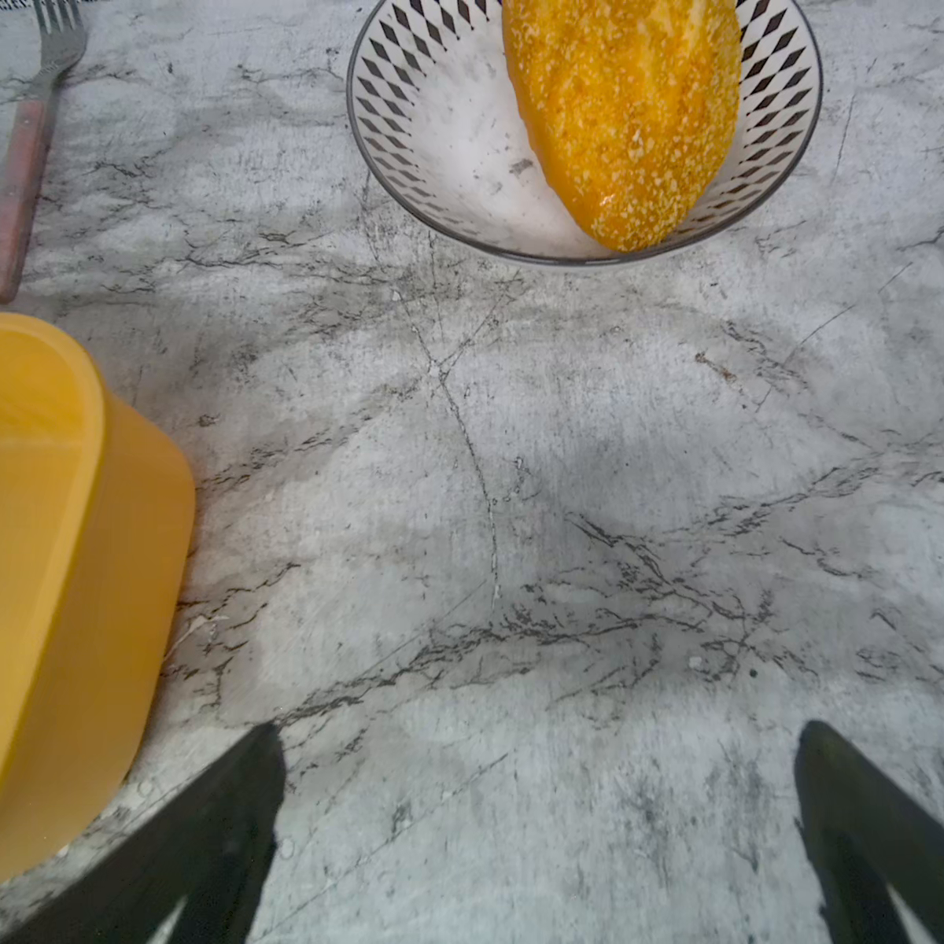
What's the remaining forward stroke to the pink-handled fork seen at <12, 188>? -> Looks like 0.237 metres.
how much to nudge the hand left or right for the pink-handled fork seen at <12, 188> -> Around 0.275 metres left.
